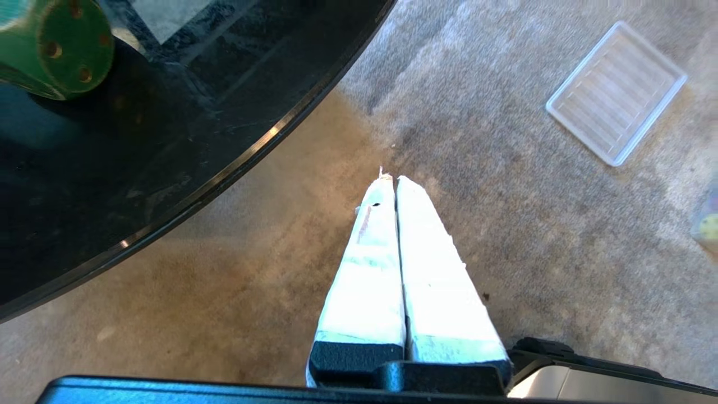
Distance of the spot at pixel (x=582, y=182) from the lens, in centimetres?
70.3 centimetres
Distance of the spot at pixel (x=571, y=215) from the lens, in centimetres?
69.0 centimetres
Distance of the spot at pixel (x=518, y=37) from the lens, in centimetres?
74.7 centimetres
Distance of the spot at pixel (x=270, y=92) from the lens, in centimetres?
21.3 centimetres
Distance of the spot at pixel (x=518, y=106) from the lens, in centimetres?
71.9 centimetres
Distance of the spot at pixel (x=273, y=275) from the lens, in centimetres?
62.6 centimetres
